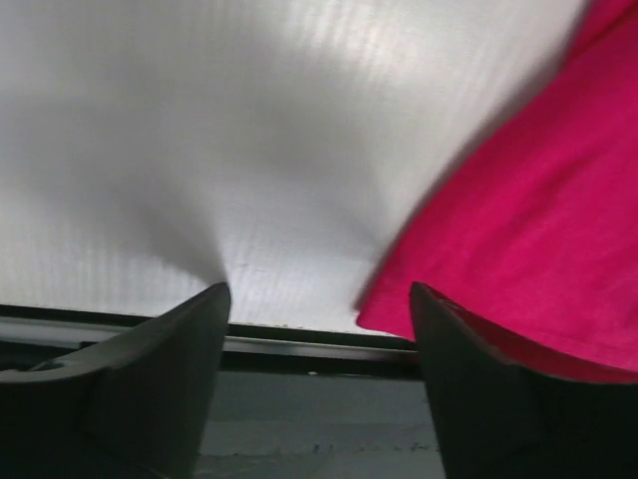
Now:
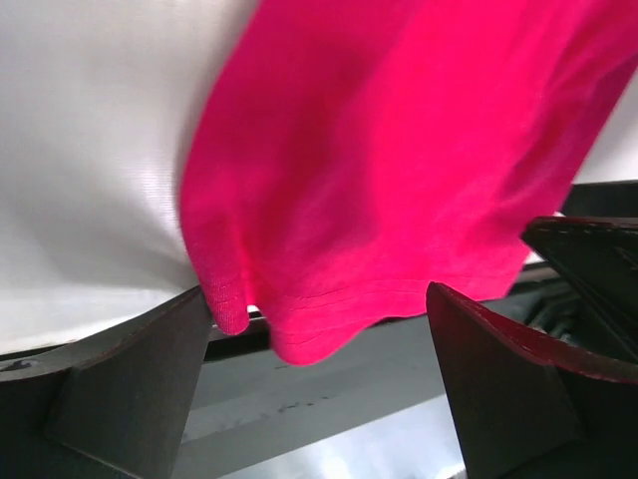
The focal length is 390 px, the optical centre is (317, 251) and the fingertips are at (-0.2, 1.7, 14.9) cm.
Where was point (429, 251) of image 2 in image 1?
[596, 318]
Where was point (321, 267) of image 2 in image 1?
[505, 298]
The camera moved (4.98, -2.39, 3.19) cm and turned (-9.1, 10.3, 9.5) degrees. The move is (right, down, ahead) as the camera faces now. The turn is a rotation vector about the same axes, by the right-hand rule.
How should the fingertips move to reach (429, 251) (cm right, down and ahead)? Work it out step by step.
Match in image 1: (596, 318)
Lens distortion: small
With the camera's turn undone = (596, 318) rotated by (9.1, -10.3, -9.5) degrees = (502, 216)
Shift in x = 502 - 429 = 73 px
Pixels from centre = 502 - 317 = 185 px
Depth = (focal length · move right - pixels from centre · move ahead) / shift = (390 · 4.98 - 185 · 3.19) / 73 = (1942.2 - 590.15) / 73 = 1352.05 / 73 = 18.5 cm
Right of the camera = (x - centre x) · depth / focal length = (429 - 317) · 18.5 / 390 = 5.3 cm
Down from the camera = (y - centre y) · depth / focal length = (251 - 251) · 18.5 / 390 = 0.0 cm
From the fingertips = (right, down, depth) - fingertips = (5.3, 0.0, 18.5) - (-0.2, 1.7, 14.9) = (5.5, -1.7, 3.6) cm
Would the fingertips close on that exact spot? no
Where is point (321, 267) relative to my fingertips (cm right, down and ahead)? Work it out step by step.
Match in image 1: (505, 298)
Lens distortion: small
With the camera's turn undone = (505, 298) rotated by (9.1, -10.3, -9.5) degrees = (425, 211)
Shift in x = 425 - 321 = 104 px
Pixels from centre = 425 - 317 = 108 px
Depth = (focal length · move right - pixels from centre · move ahead) / shift = (390 · 4.98 - 108 · 3.19) / 104 = (1942.2 - 344.52) / 104 = 1597.68 / 104 = 15.4 cm
Right of the camera = (x - centre x) · depth / focal length = (321 - 317) · 15.4 / 390 = 0.2 cm
Down from the camera = (y - centre y) · depth / focal length = (267 - 251) · 15.4 / 390 = 0.6 cm
From the fingertips = (right, down, depth) - fingertips = (0.2, 0.6, 15.4) - (-0.2, 1.7, 14.9) = (0.4, -1.1, 0.5) cm
Would the fingertips close on that exact spot? maybe
